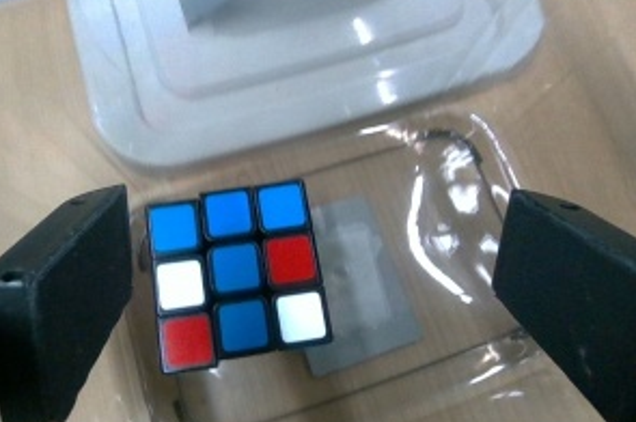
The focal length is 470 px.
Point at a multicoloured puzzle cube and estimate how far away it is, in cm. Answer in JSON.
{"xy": [238, 272], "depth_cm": 15.5}
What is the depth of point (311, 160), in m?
0.231
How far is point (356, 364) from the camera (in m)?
0.204
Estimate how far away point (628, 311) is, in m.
0.065
